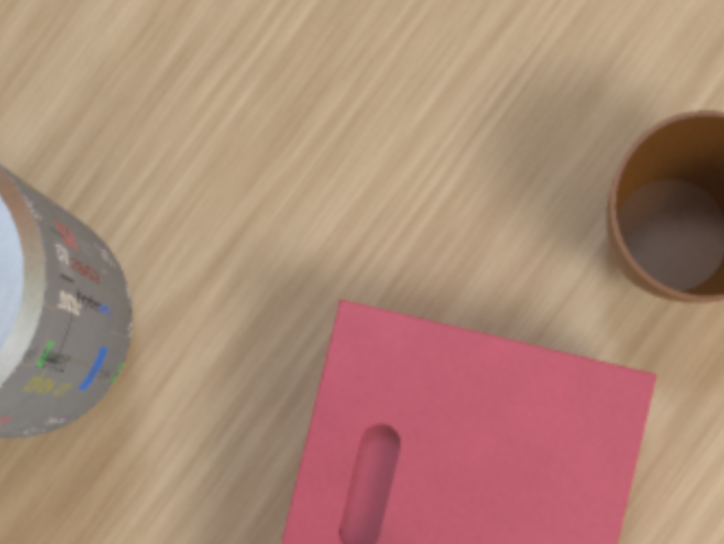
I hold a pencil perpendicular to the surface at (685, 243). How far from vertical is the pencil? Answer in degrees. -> 0
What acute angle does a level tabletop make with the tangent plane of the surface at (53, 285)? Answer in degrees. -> 89
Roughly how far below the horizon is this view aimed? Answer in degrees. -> 82
